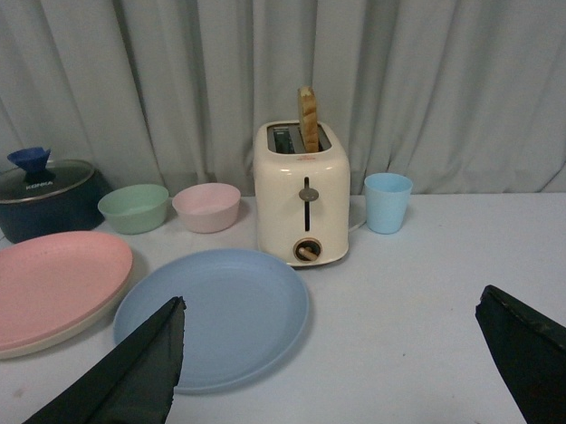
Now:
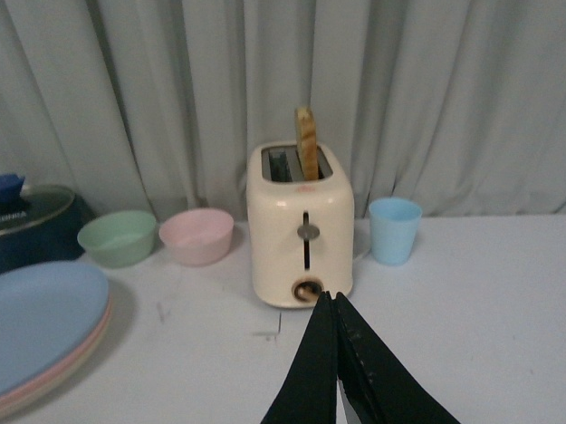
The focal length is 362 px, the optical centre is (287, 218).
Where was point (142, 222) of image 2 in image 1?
[156, 194]
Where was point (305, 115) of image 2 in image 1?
[307, 93]
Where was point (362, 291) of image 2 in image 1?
[357, 254]
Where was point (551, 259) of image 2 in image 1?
[530, 230]
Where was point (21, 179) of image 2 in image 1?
[46, 152]
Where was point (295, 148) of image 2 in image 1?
[298, 125]
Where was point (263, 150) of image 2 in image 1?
[268, 127]
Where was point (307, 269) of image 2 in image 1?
[307, 230]
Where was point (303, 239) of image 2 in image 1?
[304, 202]
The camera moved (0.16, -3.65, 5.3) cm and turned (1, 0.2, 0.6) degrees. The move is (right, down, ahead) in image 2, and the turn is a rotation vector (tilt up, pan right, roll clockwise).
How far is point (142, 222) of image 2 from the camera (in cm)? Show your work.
Match in image 1: (156, 194)
Lens distortion: small
Without the rotation = (156, 194) rotated by (-1, -0.2, -0.6) degrees = (154, 202)
Shift in y = 202 - 222 = -20 px
Pixels from centre = 202 - 218 = -16 px
Depth = (focal length * move down - pixels from centre * move ahead) / shift = (362 * (-3.65) - (-16) * 5.3) / (-20) = (-1321.3 - (-84.8)) / (-20) = -1236.5 / (-20) = 61.8 cm
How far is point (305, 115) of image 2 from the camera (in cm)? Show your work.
Match in image 1: (307, 93)
Lens distortion: small
Without the rotation = (307, 93) rotated by (-1, -0.2, -0.6) degrees = (304, 100)
Shift in y = 100 - 115 = -15 px
Pixels from centre = 100 - 218 = -118 px
Depth = (focal length * move down - pixels from centre * move ahead) / shift = (362 * (-3.65) - (-118) * 5.3) / (-15) = (-1321.3 - (-625.4)) / (-15) = -695.9 / (-15) = 46.4 cm
